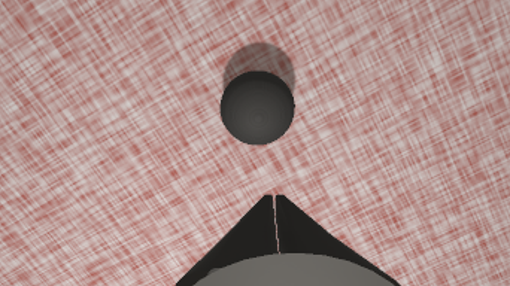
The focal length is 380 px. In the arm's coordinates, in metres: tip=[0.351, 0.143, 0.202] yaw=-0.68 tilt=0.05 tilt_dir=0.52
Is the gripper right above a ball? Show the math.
Ball: at (257, 107)
Going straight down, the gripper lands at: (261, 123)
Offset right in the image ~ -0.004 m
Offset up in the image ~ 0.011 m
Image right, in the arm's axes = (cos(yaw), sin(yaw)) = (cos(-0.68), sin(-0.68)) = (0.778, -0.629)
Image up, in the arm's axes = (-sin(yaw), cos(yaw)) = (0.629, 0.778)
Move = offset right * image right + offset up * image up = -0.004 * (0.778, -0.629) + 0.011 * (0.629, 0.778) = (0.004, 0.011) m
Goal = tip + move = (0.351, 0.143) + (0.004, 0.011) = (0.355, 0.154) m
Distance to move = sqrt(0.004**2 + 0.011**2) = 0.012 m
Lined up (within 0.02 m)? 0.012 < 0.02, so yes
